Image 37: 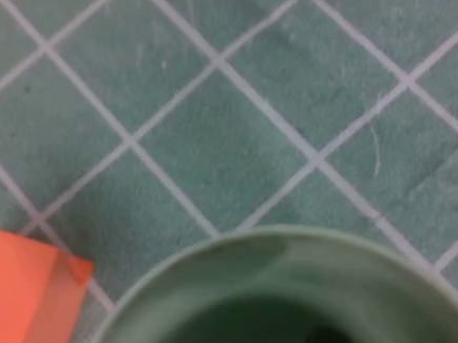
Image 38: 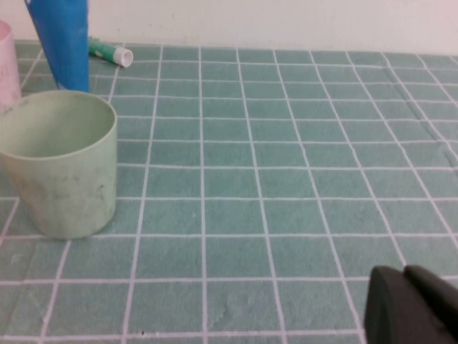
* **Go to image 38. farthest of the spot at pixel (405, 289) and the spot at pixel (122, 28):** The spot at pixel (122, 28).
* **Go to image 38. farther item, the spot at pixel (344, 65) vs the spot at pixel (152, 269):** The spot at pixel (344, 65).
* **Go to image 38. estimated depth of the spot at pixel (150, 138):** 17 in.
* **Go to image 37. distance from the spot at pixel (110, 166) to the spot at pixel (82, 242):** 1 in.
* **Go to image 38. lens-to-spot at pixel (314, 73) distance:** 21 in.
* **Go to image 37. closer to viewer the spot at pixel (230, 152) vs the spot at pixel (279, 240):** The spot at pixel (279, 240).
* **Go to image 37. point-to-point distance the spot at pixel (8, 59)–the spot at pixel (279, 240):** 6 in.
